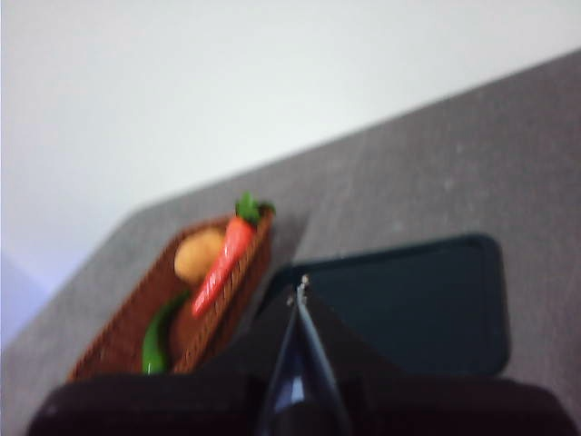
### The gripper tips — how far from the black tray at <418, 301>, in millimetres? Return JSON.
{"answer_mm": 296}

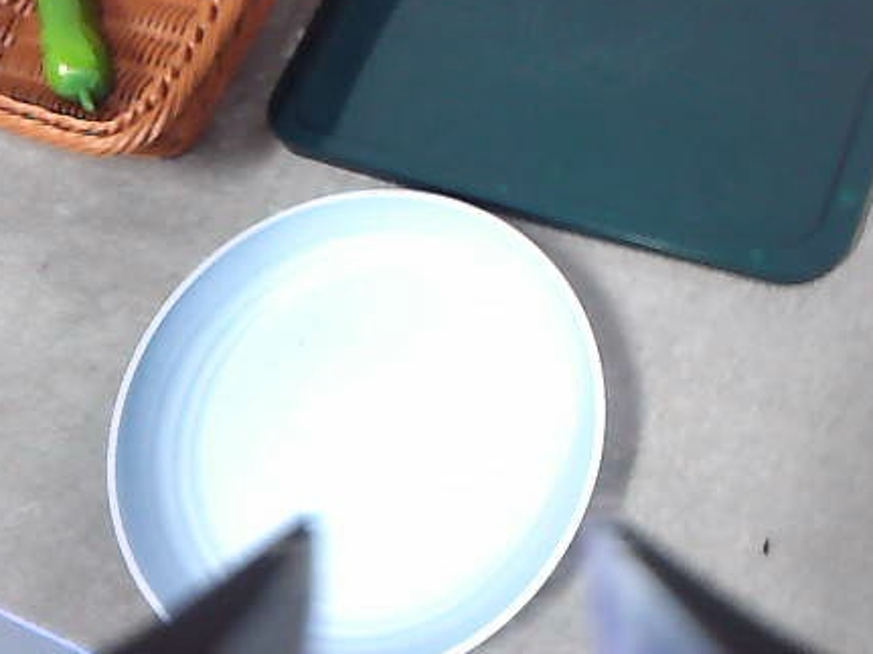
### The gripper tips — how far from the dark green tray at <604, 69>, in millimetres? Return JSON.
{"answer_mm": 326}

